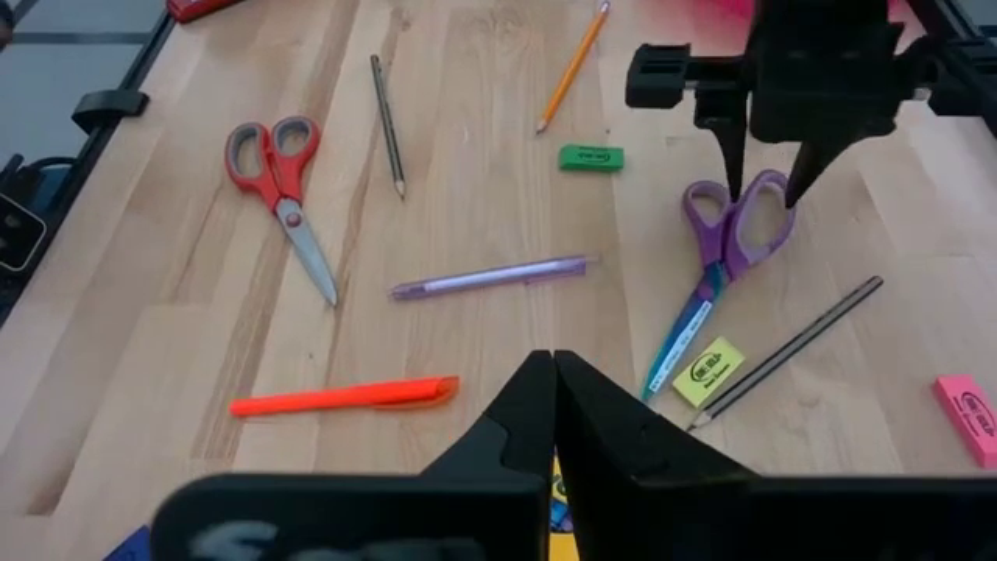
> Cropping steadily from the right border, which object starts losing pixels first: the dark pencil at (376, 61) or the pink eraser at (963, 399)?
the pink eraser
> If you rotated this photo by 180 degrees, would the dark pencil at (376, 61) be the lower of the two, compared with the purple pen at (558, 267)?
yes
> A tight bounding box around the purple pen at (558, 267) must grow to also include the dark pencil at (376, 61). Which side edge has to be pushed outward, the right or left one?
left
> If this photo were flipped upside down, would the purple pen at (558, 267) appear above the pink eraser at (963, 399)?
no
> If an ultrasonic sensor beside the lens pinged both, which echo would return first: the dark pencil at (376, 61) or the pink eraser at (963, 399)?
the pink eraser
> Nudging the pink eraser at (963, 399) so it sits nearer the image's vertical centre line means moving it which way, left or right?
left
